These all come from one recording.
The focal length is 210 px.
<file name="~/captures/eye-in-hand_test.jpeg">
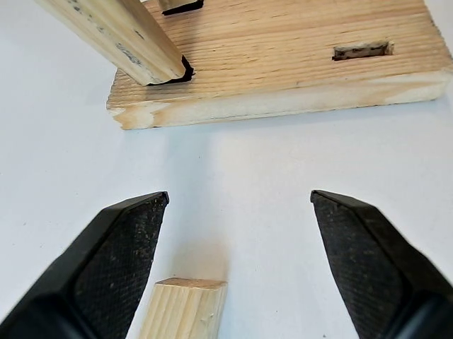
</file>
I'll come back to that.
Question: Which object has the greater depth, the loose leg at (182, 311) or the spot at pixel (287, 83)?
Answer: the spot at pixel (287, 83)

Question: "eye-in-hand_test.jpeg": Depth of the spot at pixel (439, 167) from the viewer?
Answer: 12.8 centimeters

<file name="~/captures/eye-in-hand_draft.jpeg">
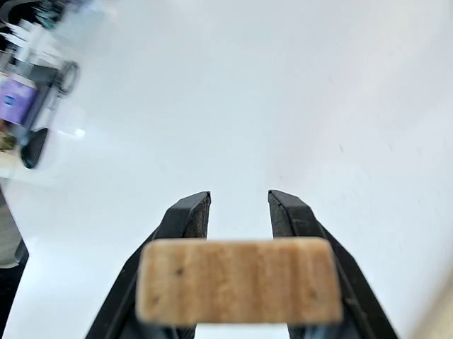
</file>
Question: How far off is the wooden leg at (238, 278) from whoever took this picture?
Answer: 5.3 centimeters

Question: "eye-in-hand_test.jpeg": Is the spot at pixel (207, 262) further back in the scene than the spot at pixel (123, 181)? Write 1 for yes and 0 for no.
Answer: 0

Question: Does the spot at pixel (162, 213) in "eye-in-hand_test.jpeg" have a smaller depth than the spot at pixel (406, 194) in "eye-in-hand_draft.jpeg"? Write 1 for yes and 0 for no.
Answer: 1

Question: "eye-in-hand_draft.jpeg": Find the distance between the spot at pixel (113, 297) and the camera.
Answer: 5.7 centimeters

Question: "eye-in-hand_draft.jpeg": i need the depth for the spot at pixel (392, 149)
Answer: 14.9 centimeters

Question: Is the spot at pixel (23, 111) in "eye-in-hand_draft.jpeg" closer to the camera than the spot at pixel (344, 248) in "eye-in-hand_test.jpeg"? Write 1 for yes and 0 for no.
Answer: 0

